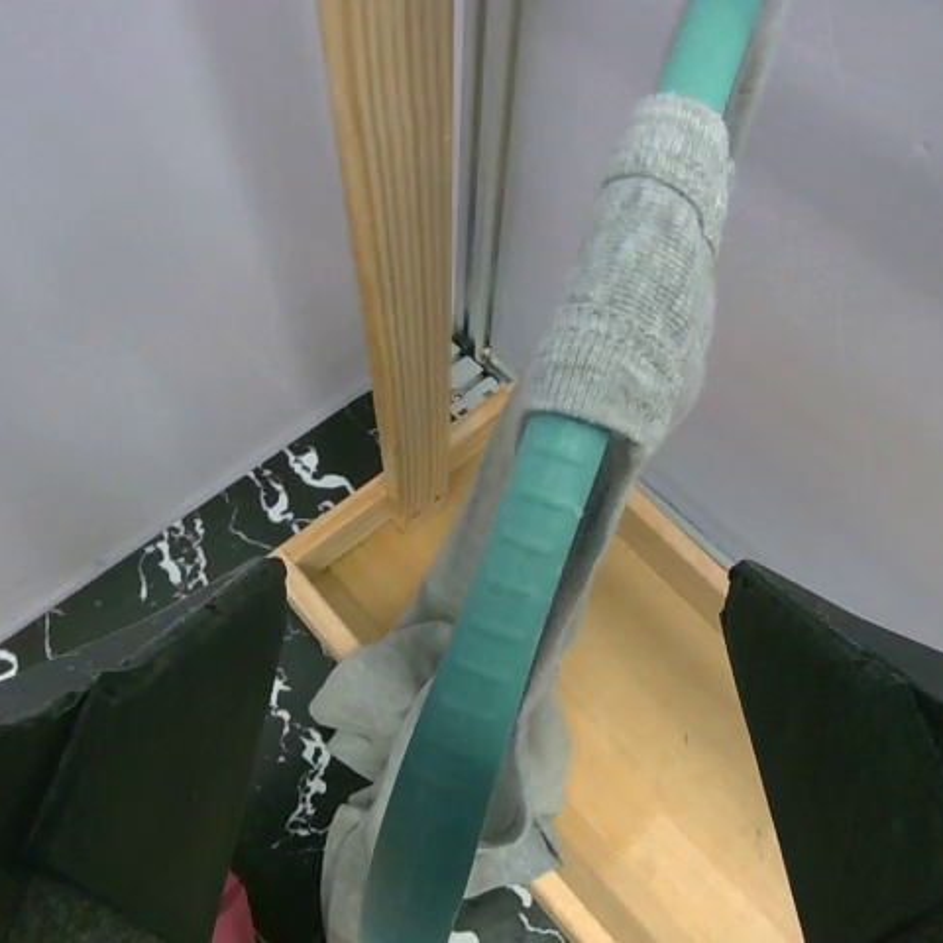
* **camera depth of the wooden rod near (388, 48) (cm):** 25.3
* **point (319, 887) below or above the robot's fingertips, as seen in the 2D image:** below
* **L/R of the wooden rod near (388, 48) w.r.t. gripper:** left
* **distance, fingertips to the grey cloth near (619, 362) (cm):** 5.4
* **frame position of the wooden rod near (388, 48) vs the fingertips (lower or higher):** higher
